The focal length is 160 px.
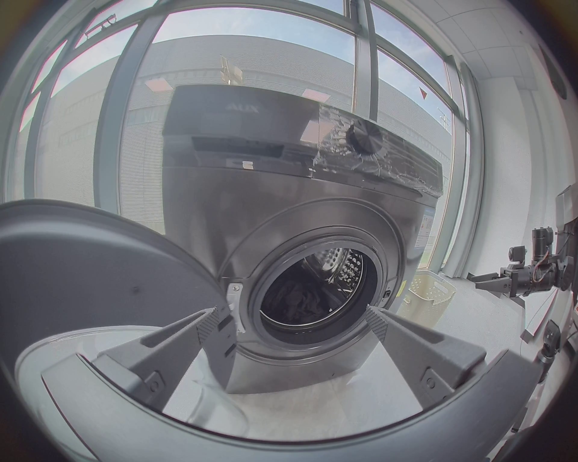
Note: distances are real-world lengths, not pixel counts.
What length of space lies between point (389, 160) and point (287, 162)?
0.183 metres

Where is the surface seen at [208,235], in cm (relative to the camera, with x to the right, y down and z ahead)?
(-11.4, 0.7, 20.9)

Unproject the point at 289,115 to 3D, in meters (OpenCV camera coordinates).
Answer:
(0.002, -0.154, 0.180)

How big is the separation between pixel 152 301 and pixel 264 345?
0.307m

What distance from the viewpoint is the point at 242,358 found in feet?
1.015

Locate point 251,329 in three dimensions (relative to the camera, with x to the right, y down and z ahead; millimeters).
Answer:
(-75, 207, 288)

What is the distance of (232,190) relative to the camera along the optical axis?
0.197 metres

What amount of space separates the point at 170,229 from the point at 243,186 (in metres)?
0.124

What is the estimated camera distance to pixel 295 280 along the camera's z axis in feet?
1.654

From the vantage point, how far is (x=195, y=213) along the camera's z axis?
195 millimetres

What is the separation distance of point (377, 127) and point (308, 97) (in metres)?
0.121

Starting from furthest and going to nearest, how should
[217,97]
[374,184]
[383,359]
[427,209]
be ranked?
[383,359]
[427,209]
[374,184]
[217,97]

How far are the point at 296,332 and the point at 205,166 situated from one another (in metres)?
0.440

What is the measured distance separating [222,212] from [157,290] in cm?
12.7

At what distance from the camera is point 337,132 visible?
19.9 cm

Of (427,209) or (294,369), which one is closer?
(427,209)

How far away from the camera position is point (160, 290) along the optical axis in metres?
0.107

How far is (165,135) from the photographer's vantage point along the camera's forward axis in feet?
0.480

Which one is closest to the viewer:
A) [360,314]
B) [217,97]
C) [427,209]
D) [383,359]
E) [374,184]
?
[217,97]

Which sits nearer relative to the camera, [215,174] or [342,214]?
[215,174]

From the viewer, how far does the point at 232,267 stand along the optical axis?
0.774ft

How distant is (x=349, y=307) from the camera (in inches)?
16.23

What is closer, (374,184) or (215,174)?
(215,174)
